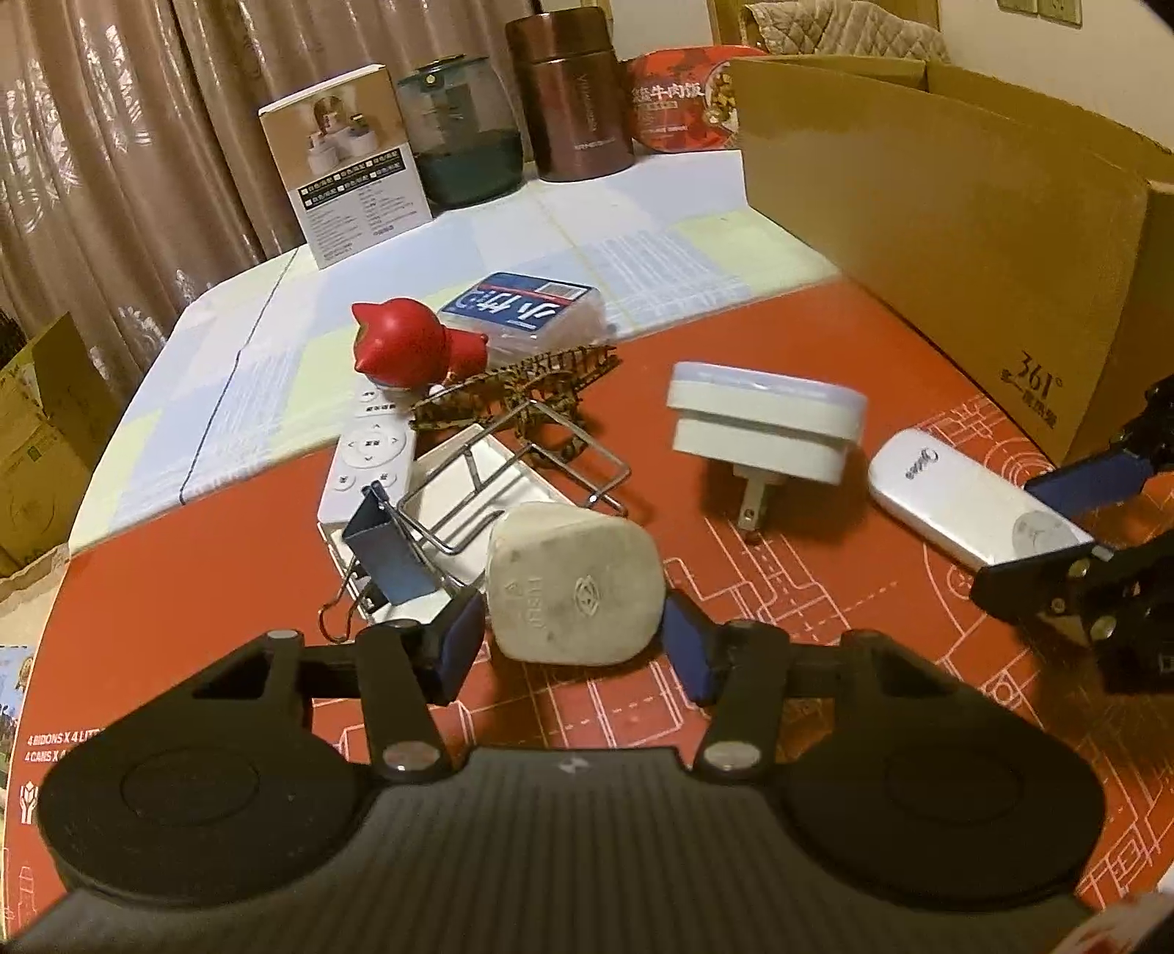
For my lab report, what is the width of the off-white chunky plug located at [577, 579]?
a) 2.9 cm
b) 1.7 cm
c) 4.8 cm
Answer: c
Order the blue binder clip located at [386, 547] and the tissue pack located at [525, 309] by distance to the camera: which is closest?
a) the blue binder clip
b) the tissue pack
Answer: a
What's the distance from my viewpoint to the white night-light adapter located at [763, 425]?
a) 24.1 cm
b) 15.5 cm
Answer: b
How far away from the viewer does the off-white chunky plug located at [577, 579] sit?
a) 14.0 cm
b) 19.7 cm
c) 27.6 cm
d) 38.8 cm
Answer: a
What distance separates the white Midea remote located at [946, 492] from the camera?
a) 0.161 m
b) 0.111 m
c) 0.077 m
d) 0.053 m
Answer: a
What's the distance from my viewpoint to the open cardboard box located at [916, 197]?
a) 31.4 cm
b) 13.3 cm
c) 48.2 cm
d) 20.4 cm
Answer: d
